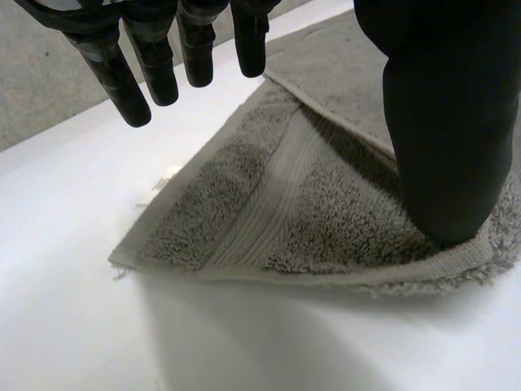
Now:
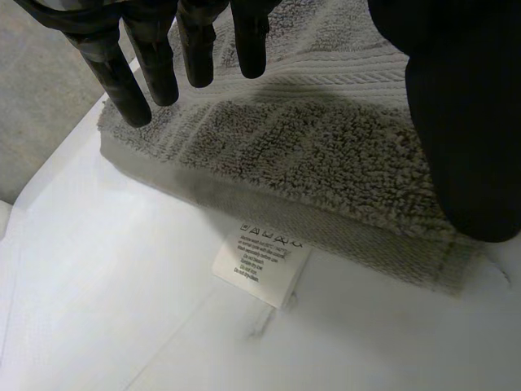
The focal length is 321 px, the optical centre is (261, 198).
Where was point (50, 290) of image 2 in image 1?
out of view
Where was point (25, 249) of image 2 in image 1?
out of view
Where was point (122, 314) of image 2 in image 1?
out of view
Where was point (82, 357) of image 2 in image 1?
out of view
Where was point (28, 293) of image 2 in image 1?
out of view
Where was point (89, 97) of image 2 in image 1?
[11, 137]
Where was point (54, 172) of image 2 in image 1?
out of view
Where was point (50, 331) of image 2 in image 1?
out of view
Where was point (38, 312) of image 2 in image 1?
out of view
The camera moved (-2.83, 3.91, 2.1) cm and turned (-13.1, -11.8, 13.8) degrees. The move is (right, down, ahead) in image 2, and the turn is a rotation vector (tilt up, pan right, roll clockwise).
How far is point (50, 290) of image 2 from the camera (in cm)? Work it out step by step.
Same point in image 1: out of view, so can't triangulate
Depth by eye ≈ 28.2 cm
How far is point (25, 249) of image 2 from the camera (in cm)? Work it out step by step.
Same point in image 1: out of view, so can't triangulate
Depth by eye ≈ 38.3 cm
